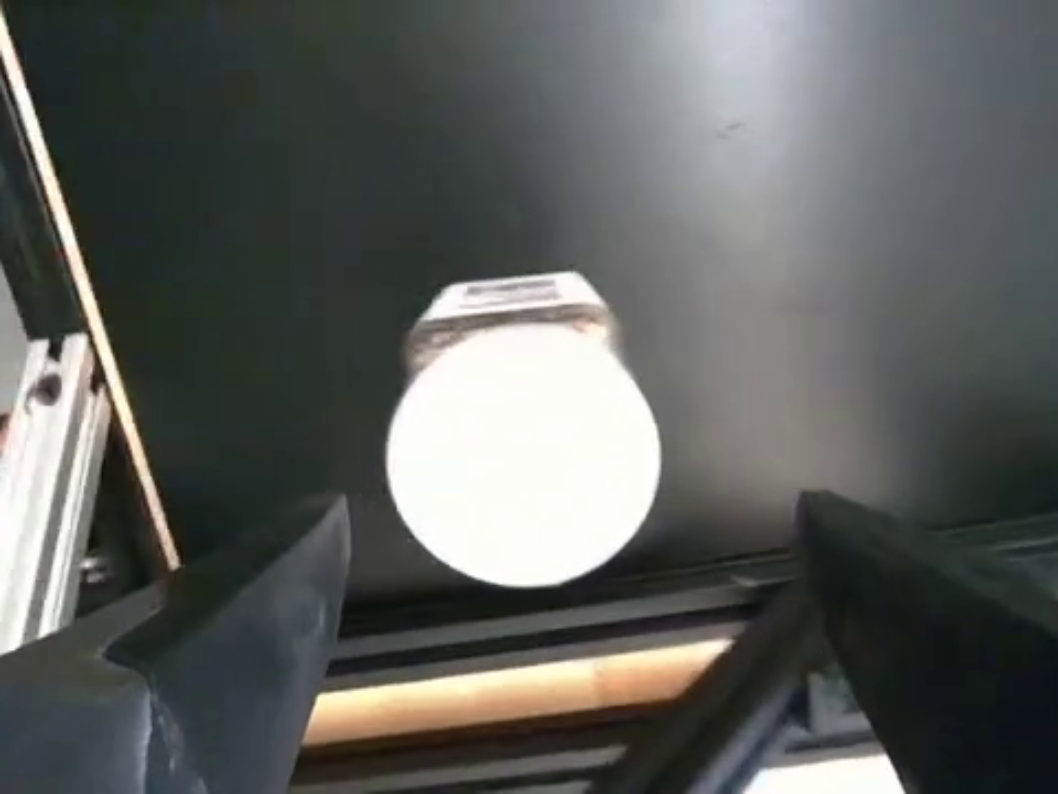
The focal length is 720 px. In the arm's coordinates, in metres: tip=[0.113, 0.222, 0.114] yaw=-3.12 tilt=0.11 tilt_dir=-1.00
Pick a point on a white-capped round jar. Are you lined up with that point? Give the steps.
White-capped round jar: pixel (525, 451)
Where the gripper would land: (577, 476)
Error right in the picture ≈ -0.009 m
Error up in the picture ≈ 0.005 m
Picture right, in the arm's axes = (cos(yaw), sin(yaw)) = (cos(-3.12), sin(-3.12)) = (-1.000, -0.022)
Picture up, in the arm's axes = (-sin(yaw), cos(yaw)) = (0.022, -1.000)
Move = error right × picture right + error up × picture up = -0.009 × (-1.000, -0.022) + 0.005 × (0.022, -1.000) = (0.009, -0.005) m
Goal = tip + move = (0.113, 0.222) + (0.009, -0.005) = (0.122, 0.217) m
Length of the move = √(0.009² + (-0.005)²) = 0.010 m
Lined up (within 0.02 m)? 0.010 < 0.02, so yes
